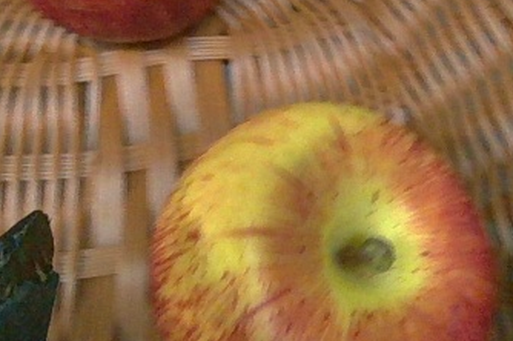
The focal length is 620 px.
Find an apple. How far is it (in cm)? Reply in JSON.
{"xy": [324, 263], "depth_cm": 11.3}
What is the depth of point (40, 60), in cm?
19.7
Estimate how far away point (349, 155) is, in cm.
11.9
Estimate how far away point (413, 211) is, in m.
0.118
